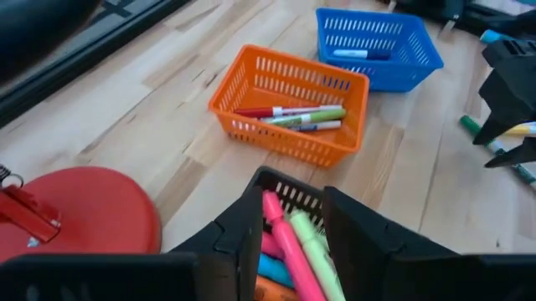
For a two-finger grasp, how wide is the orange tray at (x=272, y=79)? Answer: ~15.5 centimetres.
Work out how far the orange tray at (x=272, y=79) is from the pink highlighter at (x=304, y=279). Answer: ~23.8 centimetres.
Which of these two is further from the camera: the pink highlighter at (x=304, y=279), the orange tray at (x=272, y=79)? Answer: The orange tray.
